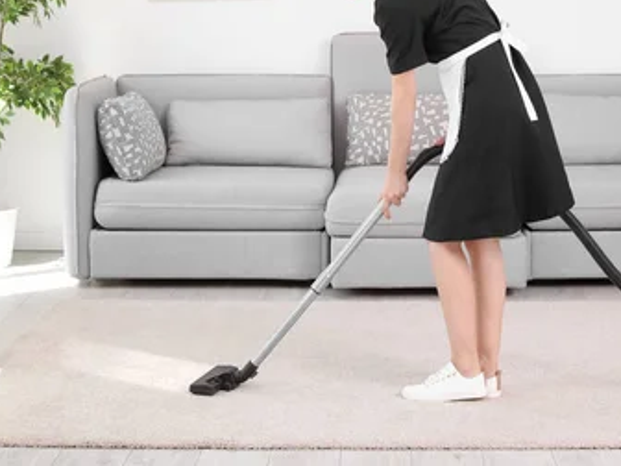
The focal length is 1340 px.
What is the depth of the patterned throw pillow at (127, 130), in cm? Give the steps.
Edge pixels: (114, 96), (144, 178)
Actual size: about 32.8 cm
Apparent size = sqrt((144 - 114)^2 + (178 - 96)^2) = 87 px
Depth = focal length * actual size / apparent size = 1340 * 32.8 / 87 = 505.2 cm
